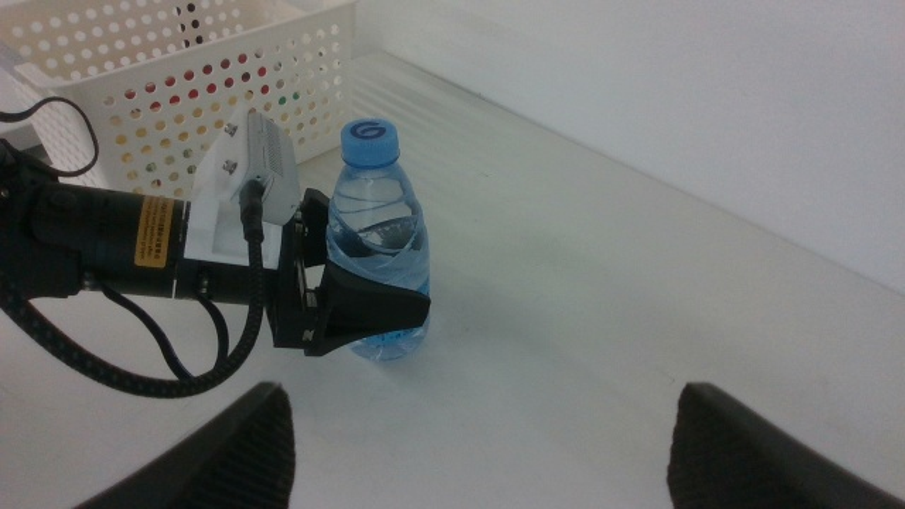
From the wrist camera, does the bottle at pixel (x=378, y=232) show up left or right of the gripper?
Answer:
left
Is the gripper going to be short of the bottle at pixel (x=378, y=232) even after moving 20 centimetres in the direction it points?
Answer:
yes
